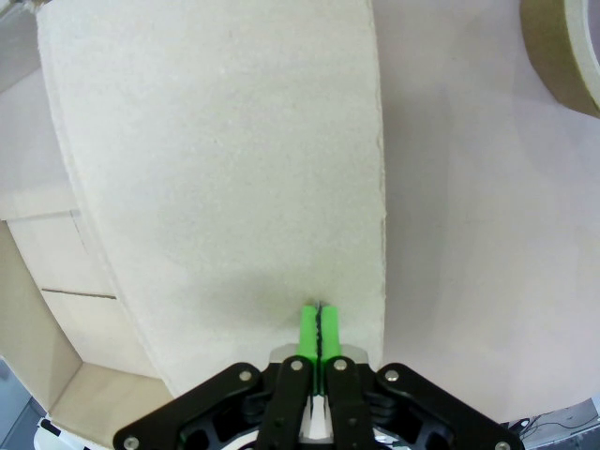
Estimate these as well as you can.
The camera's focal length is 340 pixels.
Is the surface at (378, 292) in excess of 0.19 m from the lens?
no
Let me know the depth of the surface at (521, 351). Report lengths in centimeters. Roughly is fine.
The surface at (521, 351) sits about 24 cm away.
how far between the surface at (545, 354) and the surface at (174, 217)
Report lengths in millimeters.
Looks like 319 mm.
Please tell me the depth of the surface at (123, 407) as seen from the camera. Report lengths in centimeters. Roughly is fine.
32 cm or so.
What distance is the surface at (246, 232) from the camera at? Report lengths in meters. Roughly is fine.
It's roughly 0.13 m from the lens.
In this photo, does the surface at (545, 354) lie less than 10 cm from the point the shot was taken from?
no
